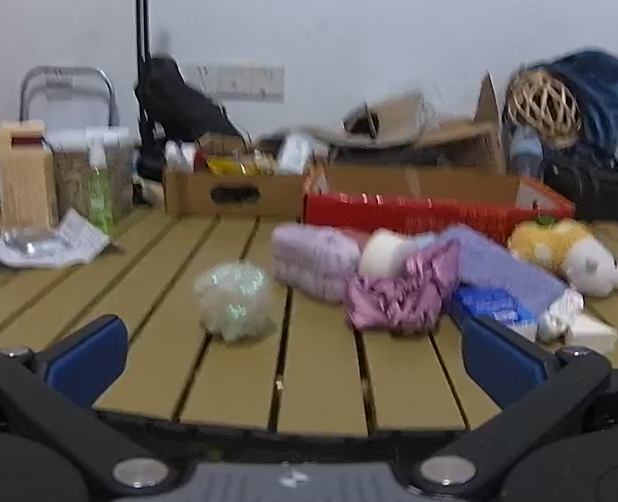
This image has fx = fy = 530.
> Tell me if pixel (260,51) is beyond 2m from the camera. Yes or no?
No
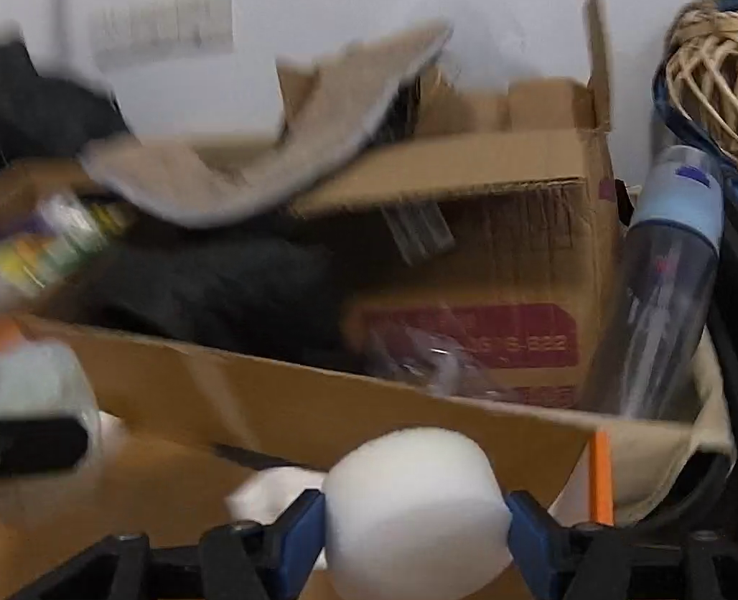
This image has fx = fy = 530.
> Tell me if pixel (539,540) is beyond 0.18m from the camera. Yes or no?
No
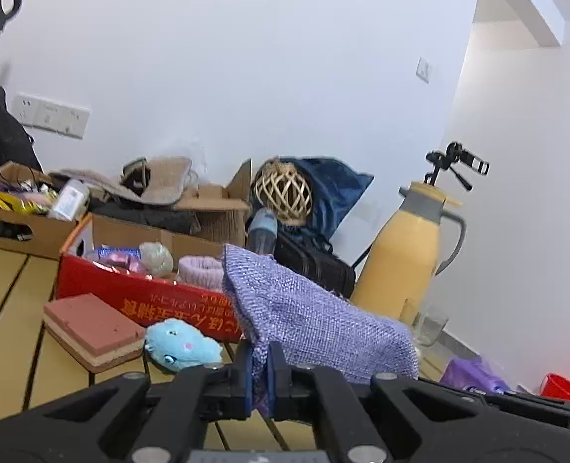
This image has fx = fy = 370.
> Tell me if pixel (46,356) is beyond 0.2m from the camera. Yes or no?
Yes
